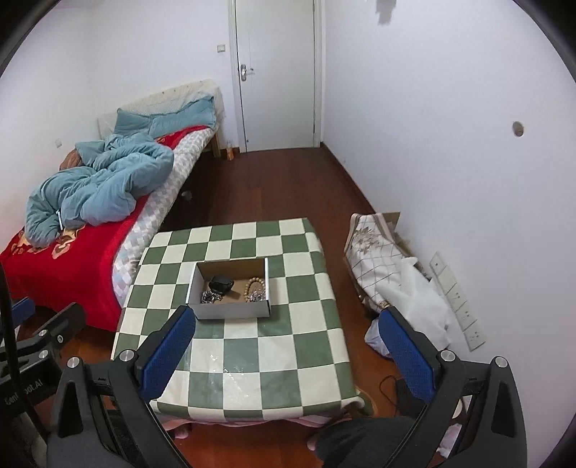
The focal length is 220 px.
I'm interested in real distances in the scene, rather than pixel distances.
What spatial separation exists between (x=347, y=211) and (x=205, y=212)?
1.046 m

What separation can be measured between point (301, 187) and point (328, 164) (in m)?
0.591

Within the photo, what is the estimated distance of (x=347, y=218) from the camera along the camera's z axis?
4.868ft

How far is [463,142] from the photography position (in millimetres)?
540

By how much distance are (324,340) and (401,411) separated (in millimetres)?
571

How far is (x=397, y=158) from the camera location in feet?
3.331

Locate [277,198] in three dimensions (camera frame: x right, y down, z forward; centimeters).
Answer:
(-6.9, -35.2, 167.6)

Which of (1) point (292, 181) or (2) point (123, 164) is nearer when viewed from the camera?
(2) point (123, 164)

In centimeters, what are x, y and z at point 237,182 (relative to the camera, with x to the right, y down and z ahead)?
(-43.4, -54.9, 188.7)

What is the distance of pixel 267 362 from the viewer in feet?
1.341

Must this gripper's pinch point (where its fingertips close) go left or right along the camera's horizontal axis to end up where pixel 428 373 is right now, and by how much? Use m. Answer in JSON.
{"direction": "right", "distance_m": 0.052}

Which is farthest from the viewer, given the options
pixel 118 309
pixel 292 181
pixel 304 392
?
pixel 292 181

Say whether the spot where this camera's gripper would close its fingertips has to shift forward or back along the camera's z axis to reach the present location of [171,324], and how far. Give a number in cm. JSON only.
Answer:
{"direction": "back", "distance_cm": 4.1}

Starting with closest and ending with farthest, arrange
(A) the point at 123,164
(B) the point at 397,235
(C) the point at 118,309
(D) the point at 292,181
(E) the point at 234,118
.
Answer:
(C) the point at 118,309
(A) the point at 123,164
(B) the point at 397,235
(D) the point at 292,181
(E) the point at 234,118

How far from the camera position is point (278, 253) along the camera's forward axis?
632 mm

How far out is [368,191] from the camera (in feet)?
4.741

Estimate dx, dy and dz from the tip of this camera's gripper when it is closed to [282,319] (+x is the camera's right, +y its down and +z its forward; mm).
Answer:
(-12, 133, 354)

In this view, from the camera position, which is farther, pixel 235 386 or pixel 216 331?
pixel 216 331

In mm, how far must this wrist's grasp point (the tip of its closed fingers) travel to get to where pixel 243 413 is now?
357

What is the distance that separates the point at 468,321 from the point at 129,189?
54.39 inches

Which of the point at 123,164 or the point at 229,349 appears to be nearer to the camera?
the point at 229,349

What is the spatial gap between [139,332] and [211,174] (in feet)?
6.202

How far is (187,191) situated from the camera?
67.55 inches

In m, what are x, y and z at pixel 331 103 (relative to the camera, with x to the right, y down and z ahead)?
(0.445, -1.409, 1.856)

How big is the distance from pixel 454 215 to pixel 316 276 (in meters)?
0.606

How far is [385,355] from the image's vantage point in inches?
29.26

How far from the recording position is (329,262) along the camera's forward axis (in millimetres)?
1205
